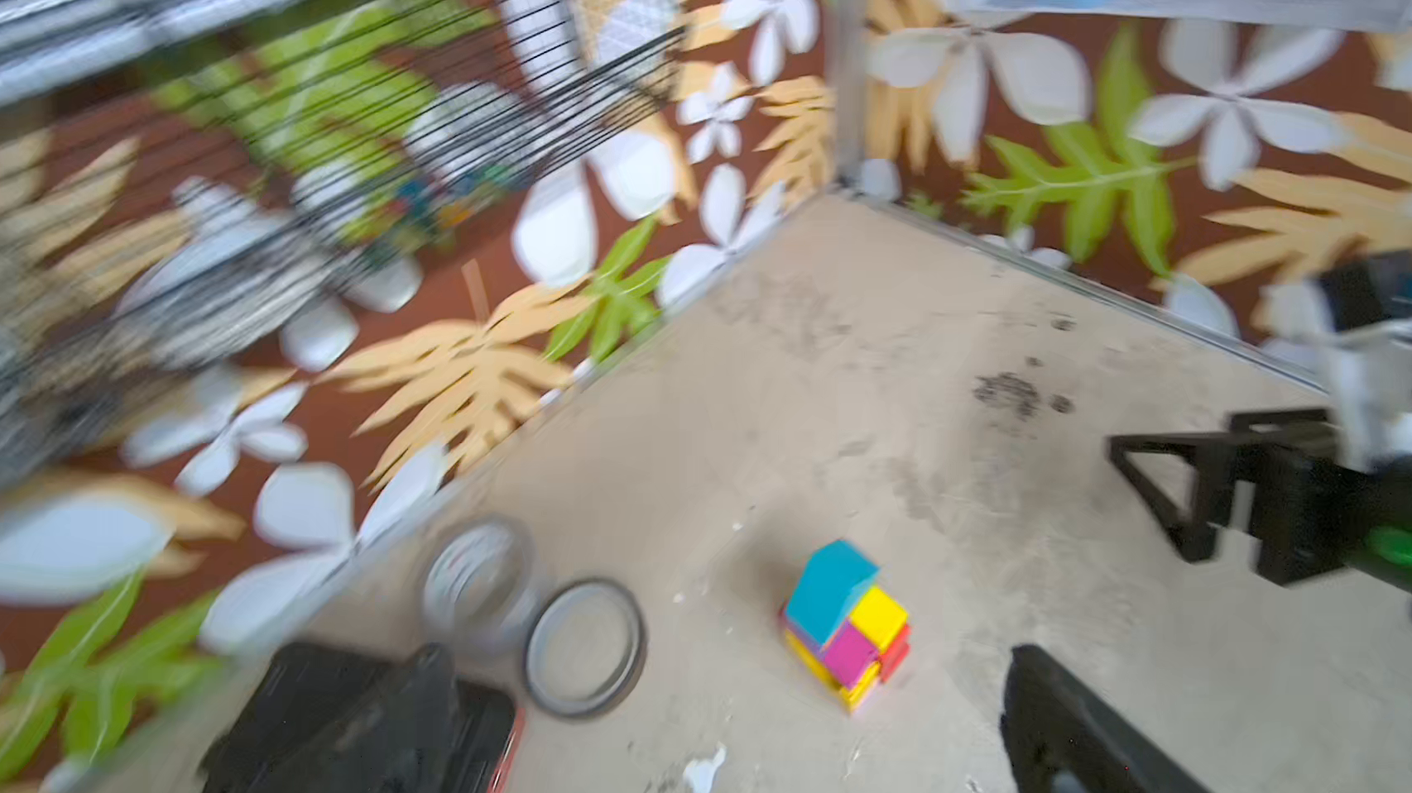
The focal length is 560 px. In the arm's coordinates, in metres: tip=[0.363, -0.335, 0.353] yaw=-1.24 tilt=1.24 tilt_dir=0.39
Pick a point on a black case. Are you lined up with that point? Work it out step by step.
Black case: pixel (350, 760)
Spot straight below the gripper: below the picture
Error right in the picture ≈ -0.042 m
Error up in the picture ≈ -0.013 m (measured in the arm's xy plane; from this camera angle, the point appears above the landing spot)
Picture right, in the arm's axes = (cos(yaw), sin(yaw)) = (cos(-1.24), sin(-1.24)) = (0.325, -0.946)
Picture up, in the arm's axes = (-sin(yaw), cos(yaw)) = (0.946, 0.325)
Move = error right × picture right + error up × picture up = -0.042 × (0.325, -0.946) + (-0.013) × (0.946, 0.325) = (-0.026, 0.036) m
Goal = tip + move = (0.363, -0.335) + (-0.026, 0.036) = (0.337, -0.299) m
Distance to move = √((-0.026)² + 0.036²) = 0.044 m
Lined up (within 0.02 m)? 0.044 ≥ 0.02, so no
